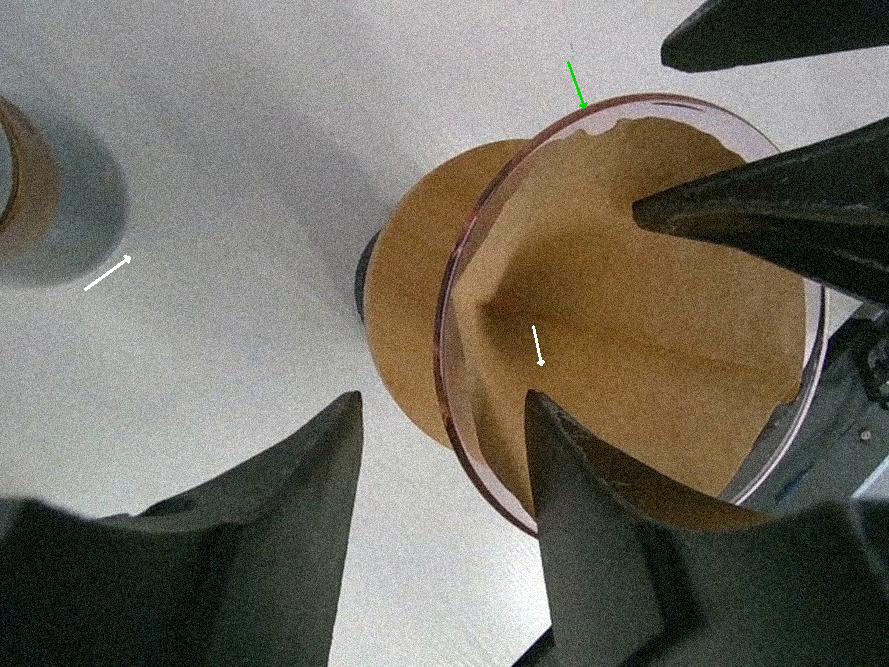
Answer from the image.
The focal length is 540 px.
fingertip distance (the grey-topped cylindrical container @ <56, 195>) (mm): 177
